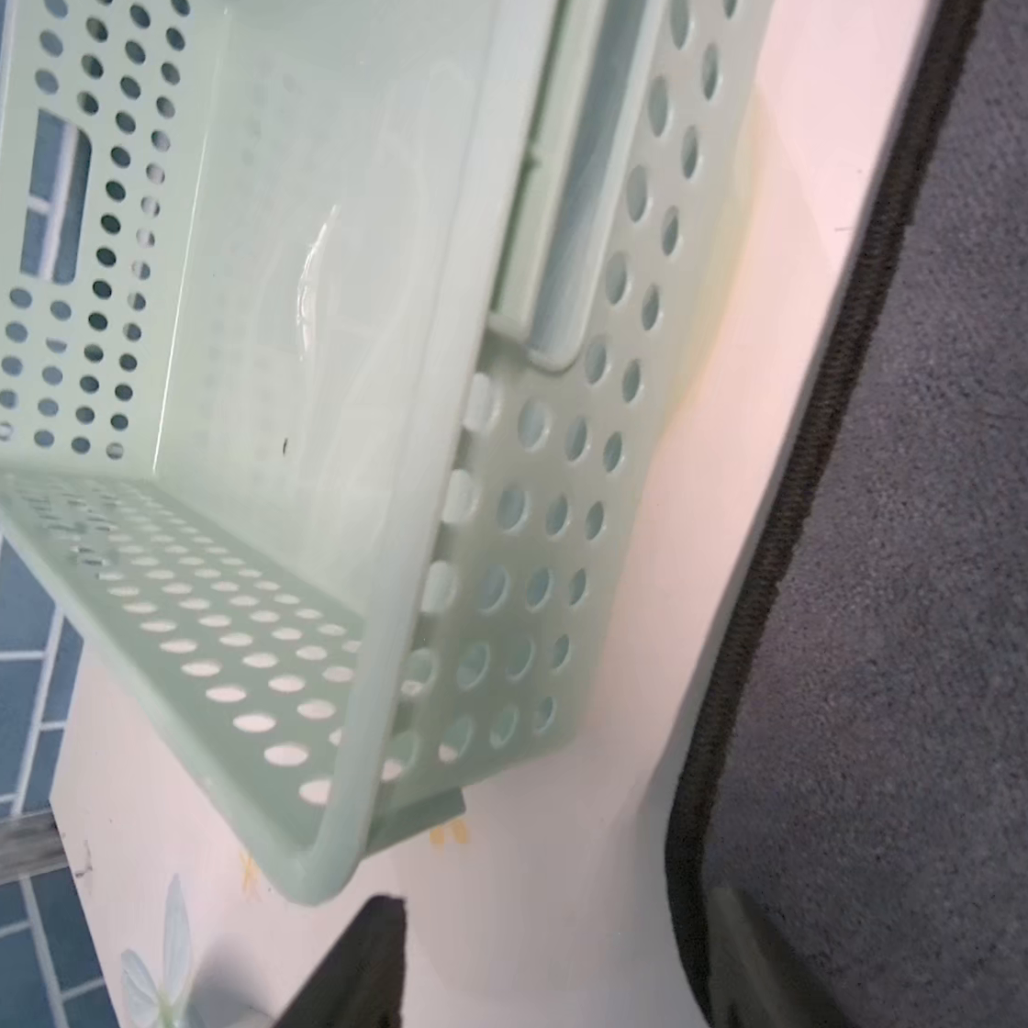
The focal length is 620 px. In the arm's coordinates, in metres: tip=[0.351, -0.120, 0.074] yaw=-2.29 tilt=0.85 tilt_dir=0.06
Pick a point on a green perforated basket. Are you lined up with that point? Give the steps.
Green perforated basket: pixel (286, 344)
Spot straight below the gripper: (720, 793)
Gap right in the image ≈ -0.180 m
Gap up in the image ≈ 0.139 m
Image right, in the arm's axes = (cos(yaw), sin(yaw)) = (cos(-2.29), sin(-2.29)) = (-0.659, -0.752)
Image up, in the arm's axes = (-sin(yaw), cos(yaw)) = (0.752, -0.659)
Move = gap right × image right + gap up × image up = -0.180 × (-0.659, -0.752) + 0.139 × (0.752, -0.659) = (0.223, 0.044) m
New position = tip + move = (0.351, -0.120) + (0.223, 0.044) = (0.574, -0.076) m
Length of the move = √(0.223² + 0.044²) = 0.227 m
Lined up (within 0.02 m)? 0.227 ≥ 0.02, so no
